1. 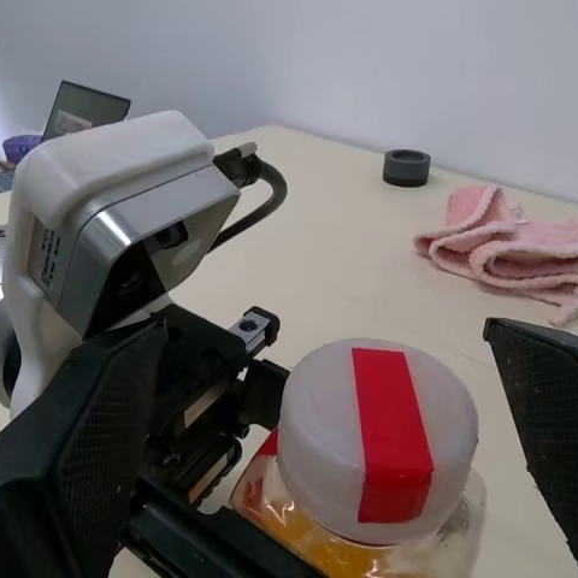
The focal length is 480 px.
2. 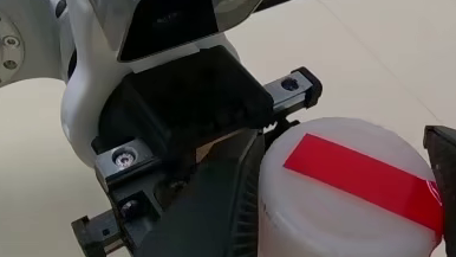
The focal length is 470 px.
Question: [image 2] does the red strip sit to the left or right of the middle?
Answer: right

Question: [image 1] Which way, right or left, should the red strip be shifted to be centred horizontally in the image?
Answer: left

